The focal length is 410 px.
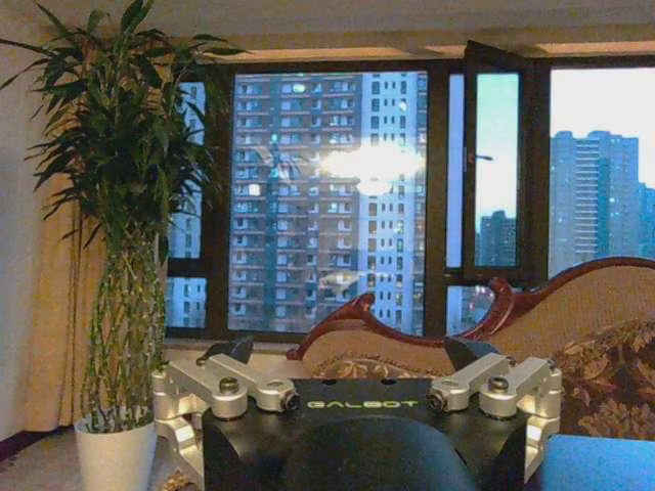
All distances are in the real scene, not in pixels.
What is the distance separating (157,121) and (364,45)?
4.230 feet

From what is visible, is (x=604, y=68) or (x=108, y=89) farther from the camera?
(x=604, y=68)

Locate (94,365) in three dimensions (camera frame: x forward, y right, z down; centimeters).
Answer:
(160.7, -94.1, 46.6)

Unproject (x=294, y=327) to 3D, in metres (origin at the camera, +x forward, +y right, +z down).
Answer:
(2.482, -0.215, 0.480)

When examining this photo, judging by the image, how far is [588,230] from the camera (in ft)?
7.678

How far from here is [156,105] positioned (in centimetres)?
184.5

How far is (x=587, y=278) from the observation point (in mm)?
1602

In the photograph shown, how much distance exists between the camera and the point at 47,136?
2086mm

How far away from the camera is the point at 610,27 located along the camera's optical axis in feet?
6.876

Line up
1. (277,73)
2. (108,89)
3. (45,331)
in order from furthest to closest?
1. (277,73)
2. (45,331)
3. (108,89)

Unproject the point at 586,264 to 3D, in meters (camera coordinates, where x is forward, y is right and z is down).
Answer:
(1.603, 1.031, 0.059)

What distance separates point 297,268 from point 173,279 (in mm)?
782

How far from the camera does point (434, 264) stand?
241.1cm

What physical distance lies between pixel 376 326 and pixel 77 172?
140.2cm

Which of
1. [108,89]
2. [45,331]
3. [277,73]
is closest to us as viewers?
[108,89]

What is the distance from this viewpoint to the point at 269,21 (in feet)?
6.589

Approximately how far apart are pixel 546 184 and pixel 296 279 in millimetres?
1579

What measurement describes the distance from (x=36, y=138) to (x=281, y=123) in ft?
4.253

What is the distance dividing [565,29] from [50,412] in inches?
130.36

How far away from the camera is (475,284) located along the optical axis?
2.370 metres

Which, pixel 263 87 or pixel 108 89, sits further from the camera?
pixel 263 87

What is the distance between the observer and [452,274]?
240.0 centimetres
